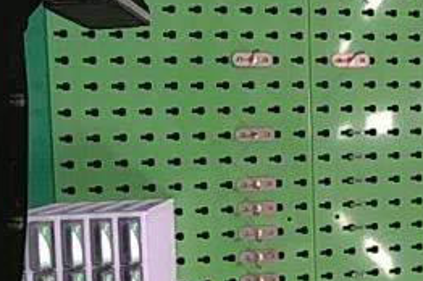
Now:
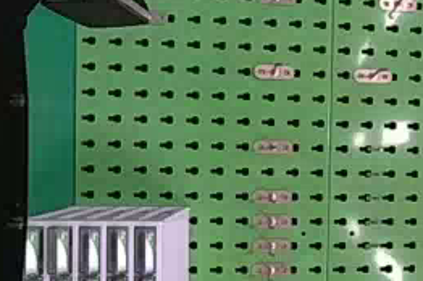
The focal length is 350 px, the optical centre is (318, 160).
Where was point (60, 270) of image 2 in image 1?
[43, 265]
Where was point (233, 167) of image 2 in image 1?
[215, 156]
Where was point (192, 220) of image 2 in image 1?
[178, 211]
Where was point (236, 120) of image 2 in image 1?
[216, 109]
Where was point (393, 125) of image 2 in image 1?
[372, 107]
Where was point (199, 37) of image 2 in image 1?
[174, 27]
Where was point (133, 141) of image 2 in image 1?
[112, 134]
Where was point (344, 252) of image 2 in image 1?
[331, 235]
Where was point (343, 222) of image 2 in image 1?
[327, 205]
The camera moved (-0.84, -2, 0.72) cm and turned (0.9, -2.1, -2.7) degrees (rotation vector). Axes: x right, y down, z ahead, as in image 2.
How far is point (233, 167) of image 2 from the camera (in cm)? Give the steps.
Match in image 1: (215, 156)
Lens distortion: small
Without the rotation = (215, 156) rotated by (-0.9, 2.1, 2.7) degrees = (229, 157)
Shift in y = 157 - 167 = -10 px
Pixels from centre = 157 - 160 = -3 px
Depth = (focal length · move down - pixels from centre · move ahead) / shift = (350 · (-2) - (-3) · 0.72) / (-10) = (-700 - (-2.16)) / (-10) = -697.84 / (-10) = 69.8 cm
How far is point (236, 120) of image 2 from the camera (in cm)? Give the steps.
Match in image 1: (216, 109)
Lens distortion: small
Without the rotation = (216, 109) rotated by (-0.9, 2.1, 2.7) degrees = (232, 111)
Shift in y = 111 - 120 = -9 px, too small to triangulate
Depth ≈ 69.8 cm
